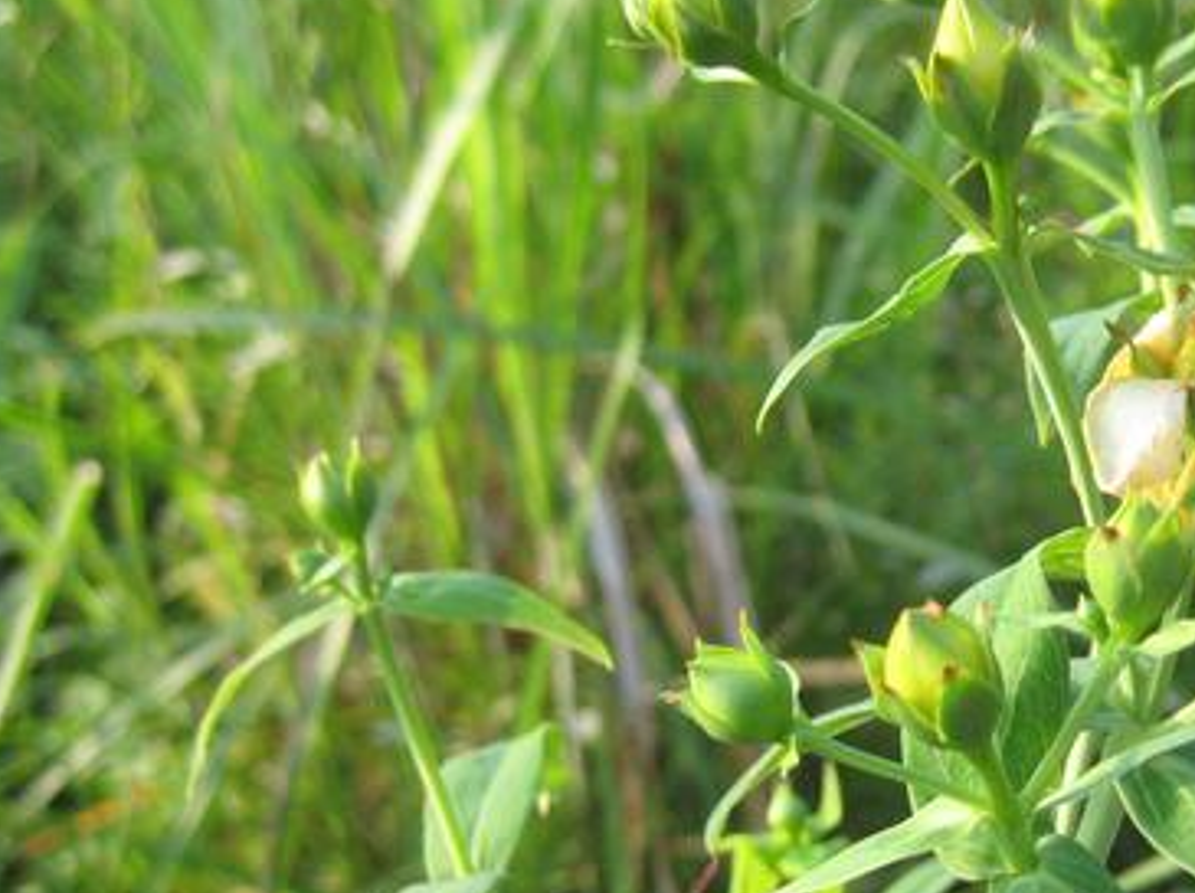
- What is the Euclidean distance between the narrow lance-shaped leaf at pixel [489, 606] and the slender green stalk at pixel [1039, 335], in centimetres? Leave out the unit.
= 7.8
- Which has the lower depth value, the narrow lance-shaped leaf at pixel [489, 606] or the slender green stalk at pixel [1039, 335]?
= slender green stalk
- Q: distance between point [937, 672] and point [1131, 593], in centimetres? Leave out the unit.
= 1.8
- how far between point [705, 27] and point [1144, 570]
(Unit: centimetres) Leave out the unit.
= 6.2
